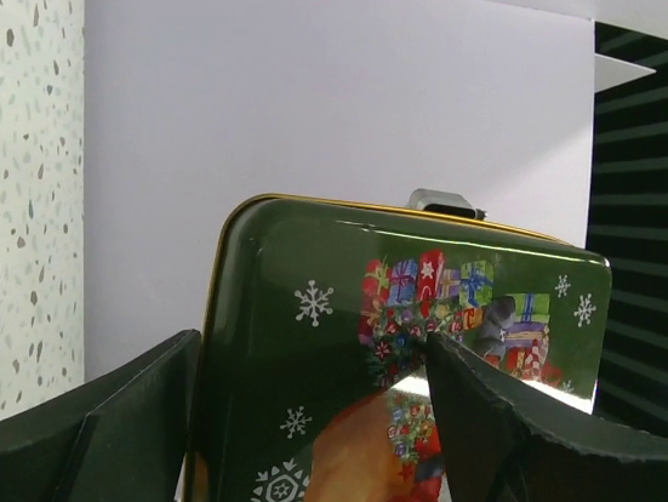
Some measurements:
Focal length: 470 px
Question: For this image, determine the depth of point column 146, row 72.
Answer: The z-distance from the camera to point column 146, row 72 is 29.6 inches.

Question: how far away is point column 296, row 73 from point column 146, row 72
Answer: Between point column 146, row 72 and point column 296, row 73, the distance is 9.4 inches.

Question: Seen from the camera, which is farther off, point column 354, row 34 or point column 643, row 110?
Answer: Ranking point column 354, row 34 and point column 643, row 110 by depth, the farther comes out as point column 643, row 110.

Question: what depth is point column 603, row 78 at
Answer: The estimated depth of point column 603, row 78 from the camera is 42.1 inches.

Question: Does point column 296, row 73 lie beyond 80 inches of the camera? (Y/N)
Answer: N.

